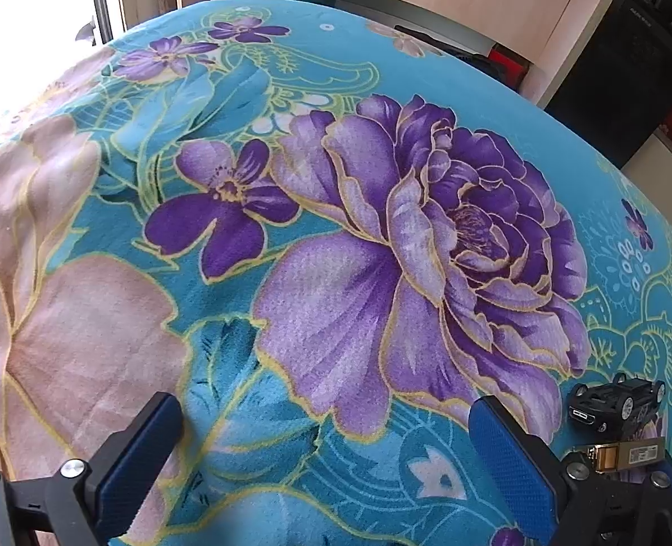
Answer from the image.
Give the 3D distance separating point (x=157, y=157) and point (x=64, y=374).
about 10.6 centimeters
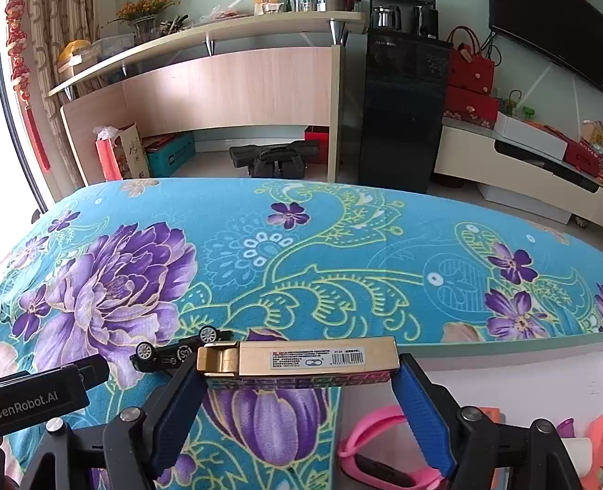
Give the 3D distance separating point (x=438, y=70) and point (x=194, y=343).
about 116.2 centimeters
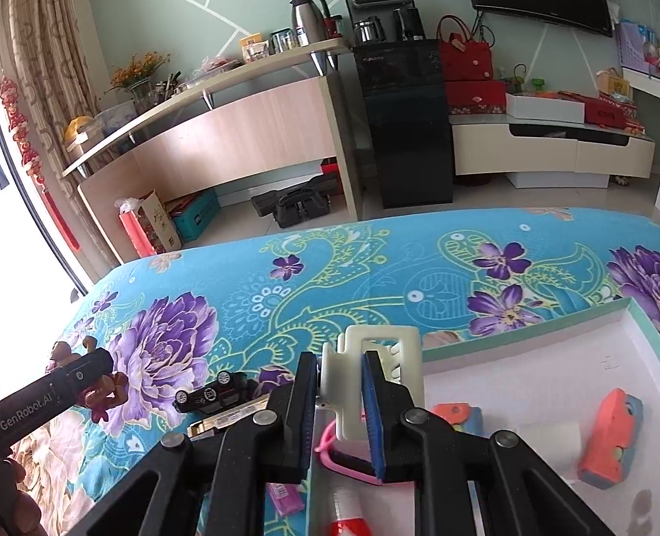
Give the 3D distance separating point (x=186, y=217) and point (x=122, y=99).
about 90.5 centimeters
